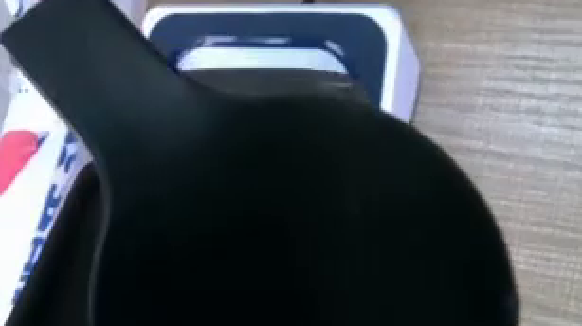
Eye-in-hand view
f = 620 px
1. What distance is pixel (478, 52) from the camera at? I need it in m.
It's 0.272 m away.
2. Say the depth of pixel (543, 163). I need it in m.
The camera is 0.258 m from pixel (543, 163).
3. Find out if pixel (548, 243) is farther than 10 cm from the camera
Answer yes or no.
Yes.
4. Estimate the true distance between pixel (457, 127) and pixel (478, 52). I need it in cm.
Straight line: 3.2 cm.
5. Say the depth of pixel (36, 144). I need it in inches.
Looks like 8.4 in.
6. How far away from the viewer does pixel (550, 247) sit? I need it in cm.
25.1 cm.
